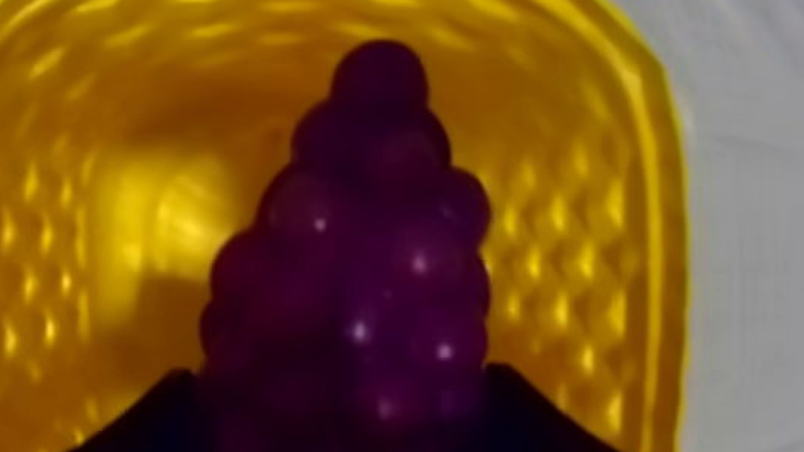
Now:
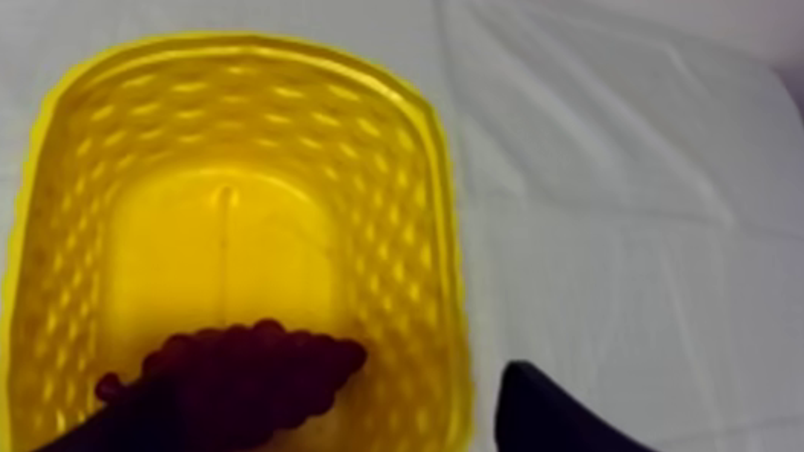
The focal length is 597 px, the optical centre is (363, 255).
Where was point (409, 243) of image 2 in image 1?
[583, 270]
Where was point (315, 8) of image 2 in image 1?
out of view
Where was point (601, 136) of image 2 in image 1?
[777, 43]
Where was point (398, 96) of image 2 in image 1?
[598, 30]
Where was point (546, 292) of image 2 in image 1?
[707, 265]
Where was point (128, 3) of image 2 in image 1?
out of view
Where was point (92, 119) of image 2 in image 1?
[29, 79]
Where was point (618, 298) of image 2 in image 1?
[779, 269]
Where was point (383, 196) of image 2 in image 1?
[538, 170]
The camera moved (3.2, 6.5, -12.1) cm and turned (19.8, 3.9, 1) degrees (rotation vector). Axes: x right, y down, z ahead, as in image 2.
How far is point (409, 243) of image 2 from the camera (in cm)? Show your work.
Same point in image 1: (583, 270)
Lens distortion: too large to triangulate
Depth by eye ≈ 27.9 cm
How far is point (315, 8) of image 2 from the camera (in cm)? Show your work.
Same point in image 1: out of view, so can't triangulate
Depth by eye ≈ 39.2 cm
